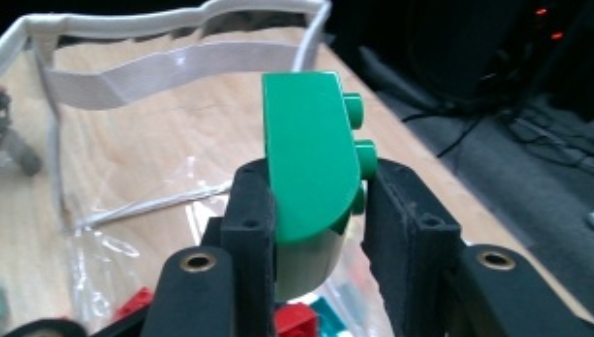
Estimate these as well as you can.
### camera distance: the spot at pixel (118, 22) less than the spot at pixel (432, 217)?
no

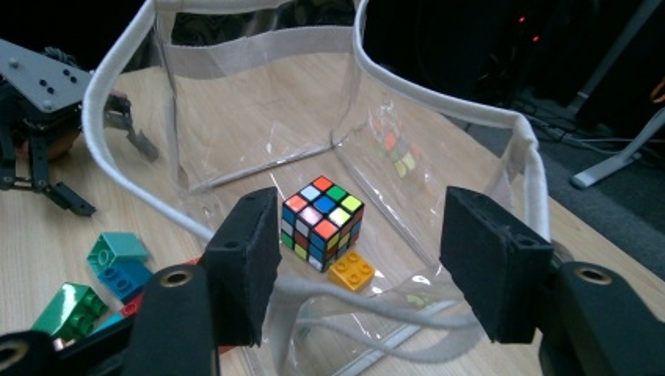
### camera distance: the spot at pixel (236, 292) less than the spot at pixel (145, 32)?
yes

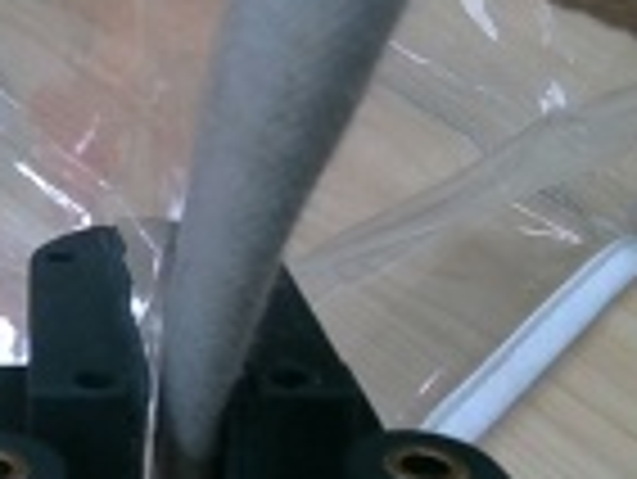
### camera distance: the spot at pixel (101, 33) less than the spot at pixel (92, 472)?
no

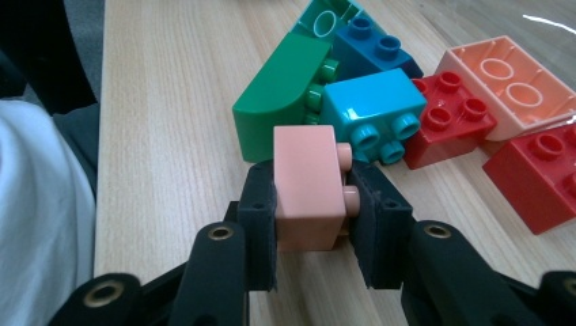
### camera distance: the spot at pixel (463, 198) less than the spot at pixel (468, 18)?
yes

